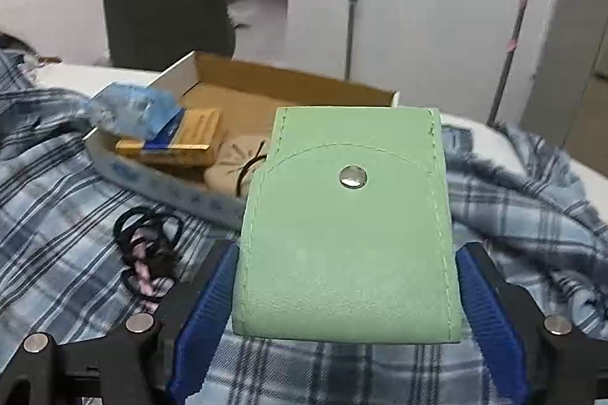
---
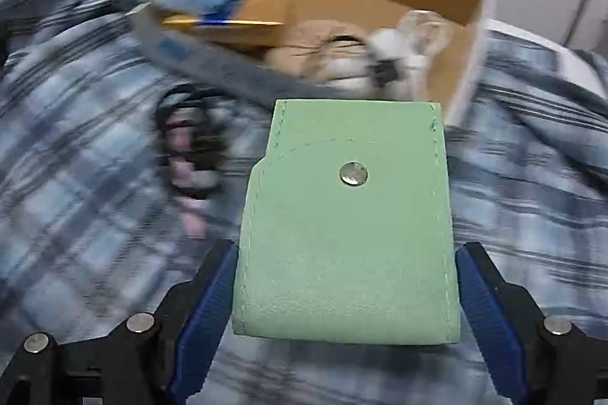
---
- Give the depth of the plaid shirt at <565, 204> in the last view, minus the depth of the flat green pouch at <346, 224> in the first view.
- 0.097 m.
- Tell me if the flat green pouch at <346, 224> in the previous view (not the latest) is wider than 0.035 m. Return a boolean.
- True
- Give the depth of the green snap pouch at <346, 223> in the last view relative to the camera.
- About 0.123 m.
